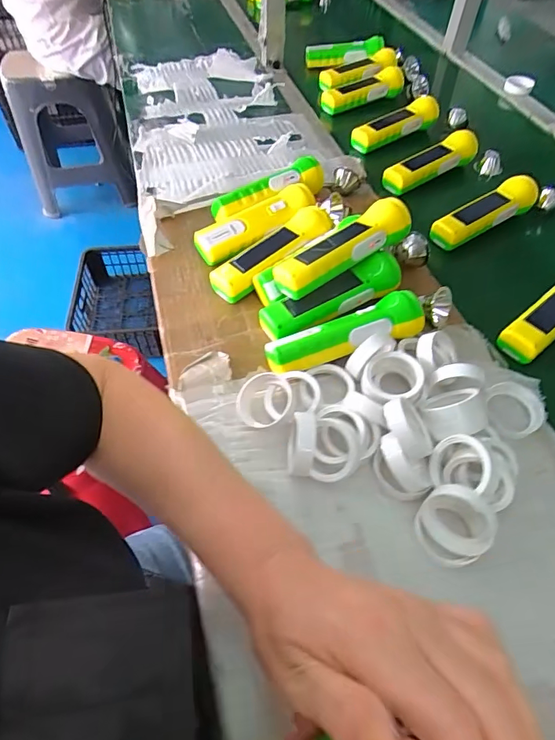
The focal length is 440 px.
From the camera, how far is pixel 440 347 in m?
0.438

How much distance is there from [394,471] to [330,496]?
60 mm

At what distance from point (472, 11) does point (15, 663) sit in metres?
1.137

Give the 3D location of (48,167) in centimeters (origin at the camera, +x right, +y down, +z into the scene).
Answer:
(-81.7, -72.4, 159.1)

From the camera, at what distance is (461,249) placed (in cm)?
58.2

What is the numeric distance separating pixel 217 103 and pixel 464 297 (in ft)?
1.721

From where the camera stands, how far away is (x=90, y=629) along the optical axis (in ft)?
0.626

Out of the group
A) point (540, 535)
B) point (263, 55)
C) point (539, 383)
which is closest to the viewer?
point (540, 535)

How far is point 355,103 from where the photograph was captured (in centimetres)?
72.4

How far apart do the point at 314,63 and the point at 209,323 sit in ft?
1.989

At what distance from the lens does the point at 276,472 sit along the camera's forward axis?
1.266 feet

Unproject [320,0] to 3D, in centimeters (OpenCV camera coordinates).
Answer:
(8.5, -73.3, 88.3)

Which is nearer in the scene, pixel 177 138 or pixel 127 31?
pixel 177 138

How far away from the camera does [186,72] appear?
836 mm

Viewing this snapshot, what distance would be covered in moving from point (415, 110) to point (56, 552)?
70.8 cm

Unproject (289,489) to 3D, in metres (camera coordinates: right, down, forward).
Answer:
(0.010, 0.103, 0.384)

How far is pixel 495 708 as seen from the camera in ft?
0.557

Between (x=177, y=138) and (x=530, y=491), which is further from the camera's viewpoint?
(x=177, y=138)

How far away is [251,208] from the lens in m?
0.550

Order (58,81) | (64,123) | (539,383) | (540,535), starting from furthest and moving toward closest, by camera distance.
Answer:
1. (64,123)
2. (58,81)
3. (539,383)
4. (540,535)

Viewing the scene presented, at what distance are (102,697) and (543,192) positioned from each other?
2.143 ft

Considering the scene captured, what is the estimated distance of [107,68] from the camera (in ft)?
4.154

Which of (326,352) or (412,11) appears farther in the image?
(412,11)
